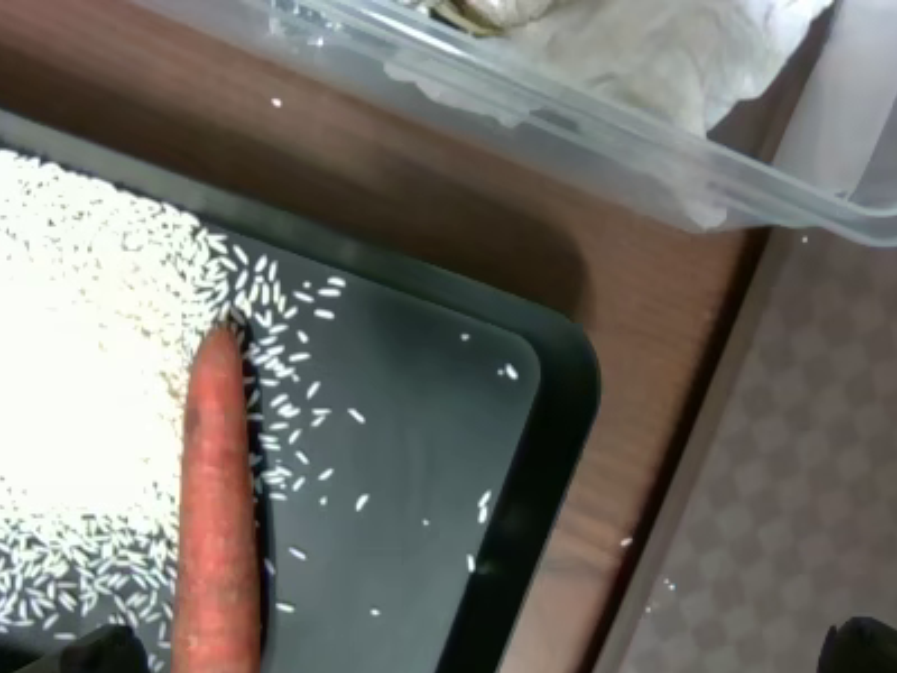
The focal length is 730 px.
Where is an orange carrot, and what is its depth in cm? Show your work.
Location: (218, 584)
Opposite edges: (180, 531), (254, 534)
Span in the image = √((254 − 180)² + (534 − 531)²) = 74 px
Physical span ≈ 2.2 cm
Depth = focal length × physical span / span in the image = 730 × 2.2 / 74 = 21.7 cm
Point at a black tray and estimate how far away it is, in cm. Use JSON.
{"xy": [478, 429], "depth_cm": 25.5}
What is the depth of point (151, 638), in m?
0.251
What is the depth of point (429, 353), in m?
0.250
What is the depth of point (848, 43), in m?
0.229
